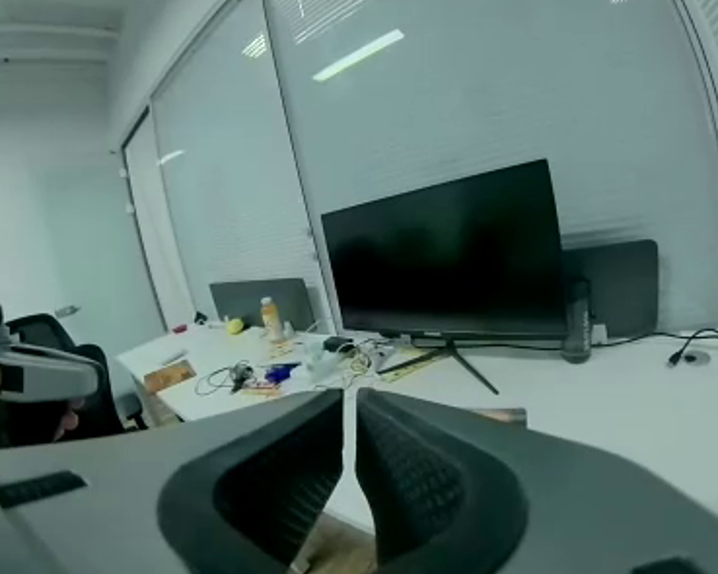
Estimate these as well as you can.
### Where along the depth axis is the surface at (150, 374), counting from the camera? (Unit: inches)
Approximately 42.1 in.

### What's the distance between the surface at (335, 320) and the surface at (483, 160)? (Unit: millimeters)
Approximately 765 mm.

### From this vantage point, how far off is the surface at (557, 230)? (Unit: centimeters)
Approximately 49.4 cm.

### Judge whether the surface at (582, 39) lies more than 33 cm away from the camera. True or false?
True.

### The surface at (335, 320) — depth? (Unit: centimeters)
Approximately 114.4 cm.

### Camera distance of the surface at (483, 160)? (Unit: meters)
Approximately 0.699 m.

